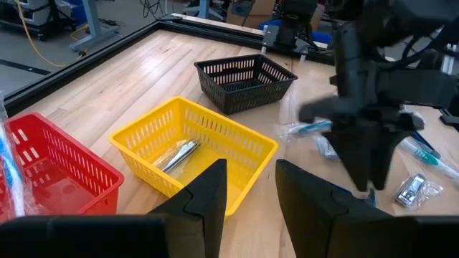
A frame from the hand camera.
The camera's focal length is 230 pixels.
What's the depth to the toothbrush near (418, 153)? (in cm) Answer: 36.8
What's the depth to the small yellow bin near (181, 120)? (in cm) Answer: 32.3
In this picture, the toothbrush near (418, 153) is left of the gripper or right? Answer: right
